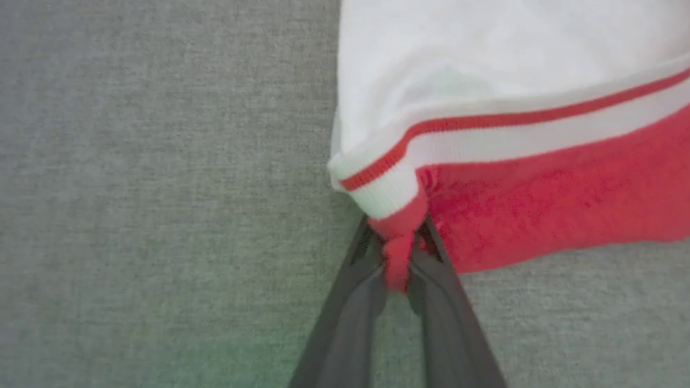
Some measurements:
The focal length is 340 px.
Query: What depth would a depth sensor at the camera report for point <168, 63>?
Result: 11.6cm
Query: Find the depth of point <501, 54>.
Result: 9.9cm
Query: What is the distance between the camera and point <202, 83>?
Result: 11.3cm
